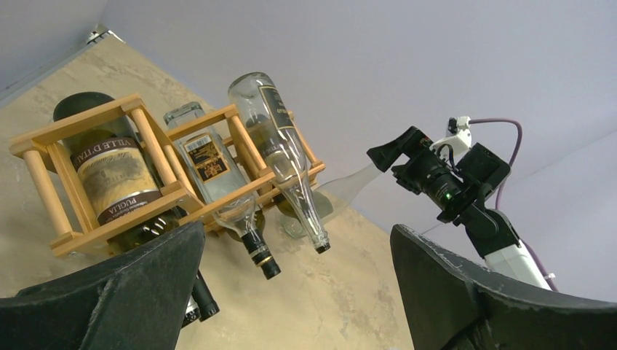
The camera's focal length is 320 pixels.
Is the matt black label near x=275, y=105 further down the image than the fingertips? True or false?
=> False.
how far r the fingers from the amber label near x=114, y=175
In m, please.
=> 0.281 meters.
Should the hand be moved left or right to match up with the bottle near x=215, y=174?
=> Left.
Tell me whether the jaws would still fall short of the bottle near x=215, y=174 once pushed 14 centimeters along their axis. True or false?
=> True.
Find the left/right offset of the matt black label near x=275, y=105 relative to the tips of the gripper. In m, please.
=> Left by 0.053 meters.
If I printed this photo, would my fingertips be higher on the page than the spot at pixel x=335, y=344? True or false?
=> True.
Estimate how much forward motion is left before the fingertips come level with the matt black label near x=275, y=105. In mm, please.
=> 345 millimeters.
